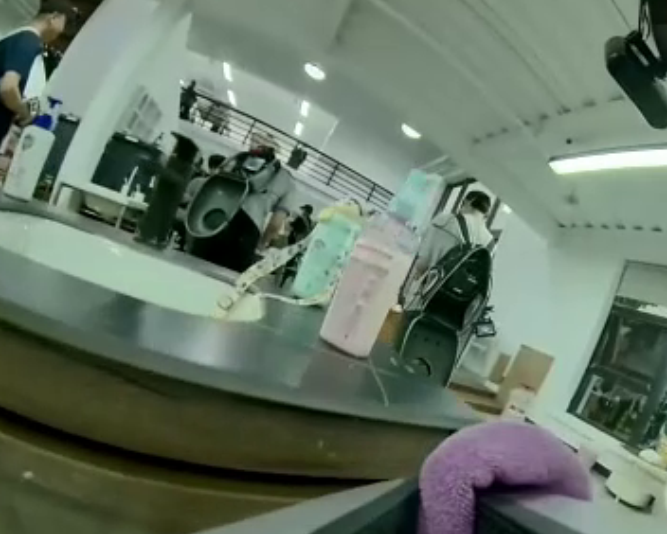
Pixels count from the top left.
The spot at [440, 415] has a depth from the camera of 17.3 centimeters.
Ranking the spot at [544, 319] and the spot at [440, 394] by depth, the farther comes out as the spot at [544, 319].
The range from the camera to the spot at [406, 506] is 6.7 centimeters.
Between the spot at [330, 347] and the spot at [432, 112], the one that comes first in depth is the spot at [330, 347].
